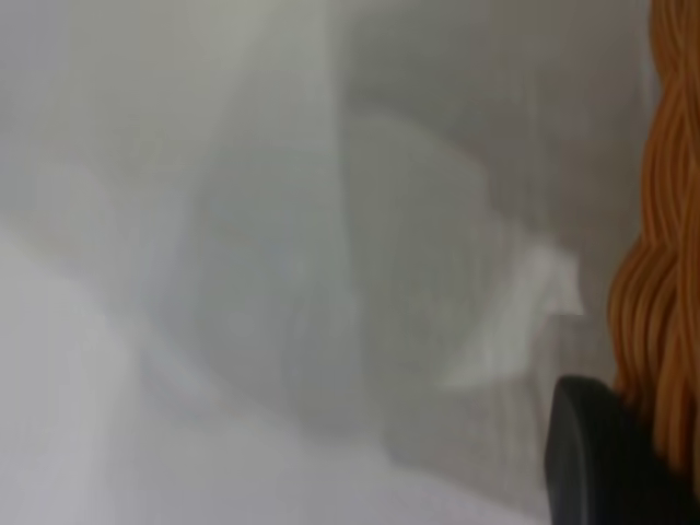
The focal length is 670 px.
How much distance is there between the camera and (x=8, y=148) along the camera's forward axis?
245 mm

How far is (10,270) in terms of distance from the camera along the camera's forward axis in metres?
0.250

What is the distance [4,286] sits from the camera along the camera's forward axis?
0.251 m

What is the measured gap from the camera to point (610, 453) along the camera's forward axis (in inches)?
3.91

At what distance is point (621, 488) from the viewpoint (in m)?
0.090

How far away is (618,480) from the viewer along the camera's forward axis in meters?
0.092
